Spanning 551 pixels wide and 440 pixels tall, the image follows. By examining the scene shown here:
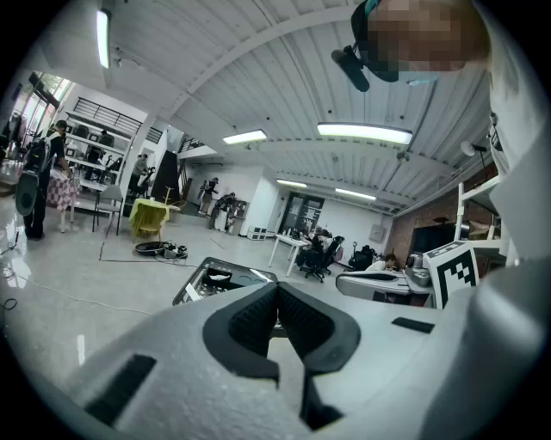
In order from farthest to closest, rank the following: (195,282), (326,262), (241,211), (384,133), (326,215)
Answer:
(326,215) → (241,211) → (326,262) → (384,133) → (195,282)

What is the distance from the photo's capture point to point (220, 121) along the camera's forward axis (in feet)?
8.35

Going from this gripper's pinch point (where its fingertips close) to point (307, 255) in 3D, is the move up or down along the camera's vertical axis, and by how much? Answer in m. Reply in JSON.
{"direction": "down", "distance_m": 0.866}

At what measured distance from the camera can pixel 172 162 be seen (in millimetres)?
6060

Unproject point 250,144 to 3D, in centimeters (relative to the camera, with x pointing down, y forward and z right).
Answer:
(-209.6, 334.0, -70.7)

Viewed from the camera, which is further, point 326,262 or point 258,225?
point 258,225

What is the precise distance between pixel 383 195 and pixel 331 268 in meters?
2.92

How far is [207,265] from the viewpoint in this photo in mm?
900

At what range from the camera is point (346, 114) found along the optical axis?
4.864ft

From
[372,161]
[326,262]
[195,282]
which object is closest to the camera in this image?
[195,282]

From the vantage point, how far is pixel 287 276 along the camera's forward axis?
263.8 centimetres

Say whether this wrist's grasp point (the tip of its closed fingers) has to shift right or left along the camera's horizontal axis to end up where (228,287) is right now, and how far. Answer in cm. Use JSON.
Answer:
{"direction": "left", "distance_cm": 27.8}

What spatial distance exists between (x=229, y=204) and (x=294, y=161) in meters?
2.76

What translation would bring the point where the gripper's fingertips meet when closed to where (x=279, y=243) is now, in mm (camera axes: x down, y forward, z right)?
(1063, 5657, 177)

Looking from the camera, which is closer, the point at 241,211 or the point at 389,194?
the point at 389,194

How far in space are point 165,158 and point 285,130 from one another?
24.269ft

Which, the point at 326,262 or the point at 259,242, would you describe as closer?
the point at 326,262

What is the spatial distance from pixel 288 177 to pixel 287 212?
1594 millimetres

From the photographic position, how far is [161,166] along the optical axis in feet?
17.57

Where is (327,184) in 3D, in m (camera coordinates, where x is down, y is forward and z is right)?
(-1.177, 4.155, 1.773)

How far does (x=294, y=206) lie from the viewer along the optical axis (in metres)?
5.66

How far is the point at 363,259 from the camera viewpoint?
240.0 cm

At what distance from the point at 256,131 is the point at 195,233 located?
3000mm

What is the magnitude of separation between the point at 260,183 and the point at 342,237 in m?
3.38

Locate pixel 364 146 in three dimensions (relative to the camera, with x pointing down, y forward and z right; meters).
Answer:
(-1.330, 1.923, 1.634)

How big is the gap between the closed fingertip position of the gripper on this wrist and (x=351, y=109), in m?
2.29

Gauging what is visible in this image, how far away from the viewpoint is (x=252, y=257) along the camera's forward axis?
123.45 inches
